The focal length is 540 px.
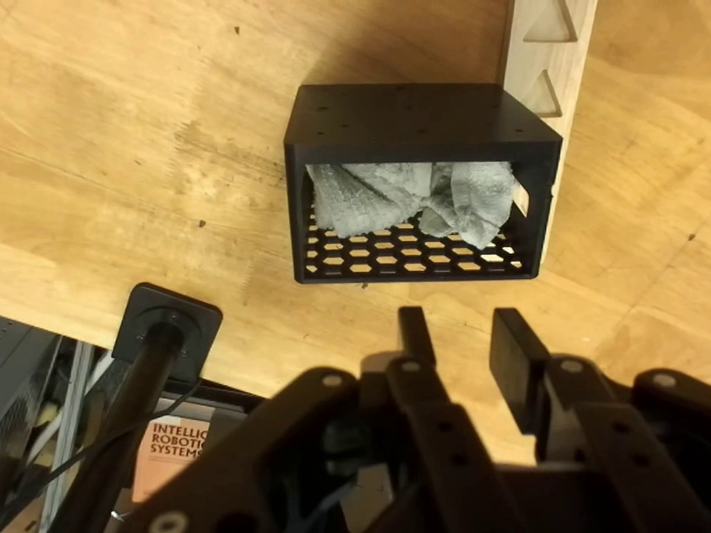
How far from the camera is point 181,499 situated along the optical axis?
0.281 ft

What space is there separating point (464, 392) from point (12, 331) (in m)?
1.060

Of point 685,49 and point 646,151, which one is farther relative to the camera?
point 646,151

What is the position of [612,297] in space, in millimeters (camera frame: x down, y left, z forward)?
(27, -221, 466)

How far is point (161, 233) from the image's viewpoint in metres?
0.423

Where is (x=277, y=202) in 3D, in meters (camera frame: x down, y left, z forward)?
(-0.049, 0.059, 0.413)

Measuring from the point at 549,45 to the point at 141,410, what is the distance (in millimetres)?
366

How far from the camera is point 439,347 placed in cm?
48.8

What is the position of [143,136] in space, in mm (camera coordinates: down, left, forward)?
(-92, 149, 385)

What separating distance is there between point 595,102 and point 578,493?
14.02 inches

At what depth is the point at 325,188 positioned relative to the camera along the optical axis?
0.300 metres

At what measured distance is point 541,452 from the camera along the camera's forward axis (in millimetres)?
129

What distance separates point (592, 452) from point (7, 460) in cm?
194.3

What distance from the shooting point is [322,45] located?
35.9 centimetres

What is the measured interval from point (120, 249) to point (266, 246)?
0.373 feet

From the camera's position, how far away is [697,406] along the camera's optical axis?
110mm

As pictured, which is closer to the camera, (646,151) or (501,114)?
(501,114)

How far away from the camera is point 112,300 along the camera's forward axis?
452 millimetres

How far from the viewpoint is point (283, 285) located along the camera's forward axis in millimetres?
449

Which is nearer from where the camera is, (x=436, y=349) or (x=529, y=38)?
(x=529, y=38)

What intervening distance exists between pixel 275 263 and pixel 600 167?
0.261 m

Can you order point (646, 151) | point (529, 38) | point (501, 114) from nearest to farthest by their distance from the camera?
point (501, 114) → point (529, 38) → point (646, 151)

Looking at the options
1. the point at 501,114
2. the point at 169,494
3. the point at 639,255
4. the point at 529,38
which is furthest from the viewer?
the point at 639,255
